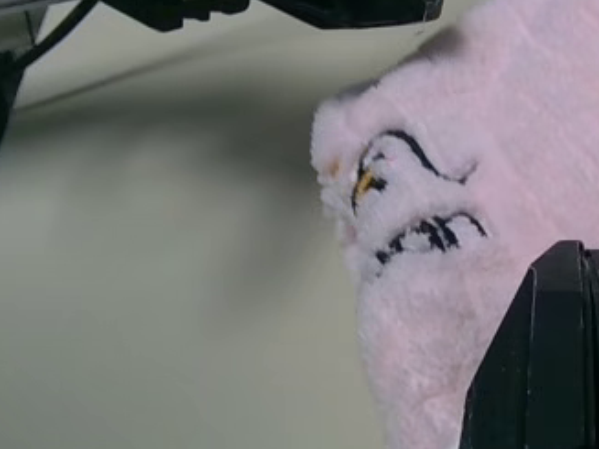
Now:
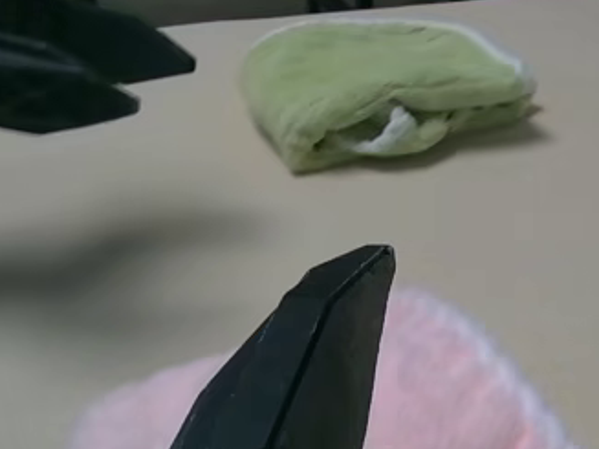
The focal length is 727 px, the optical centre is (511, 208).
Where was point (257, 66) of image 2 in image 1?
out of view
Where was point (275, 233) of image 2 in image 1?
out of view
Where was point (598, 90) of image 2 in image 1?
out of view
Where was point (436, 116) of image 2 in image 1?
out of view
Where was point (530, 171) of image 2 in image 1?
out of view
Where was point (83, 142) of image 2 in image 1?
out of view
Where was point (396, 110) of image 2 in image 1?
out of view
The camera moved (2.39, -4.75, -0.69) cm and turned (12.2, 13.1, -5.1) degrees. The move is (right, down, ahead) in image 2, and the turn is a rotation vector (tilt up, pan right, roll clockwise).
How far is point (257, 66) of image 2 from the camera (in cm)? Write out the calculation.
Same point in image 1: out of view, so can't triangulate
Depth by eye ≈ 44.6 cm
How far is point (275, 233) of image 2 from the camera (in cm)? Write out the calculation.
Same point in image 1: out of view, so can't triangulate
Depth by eye ≈ 34.7 cm
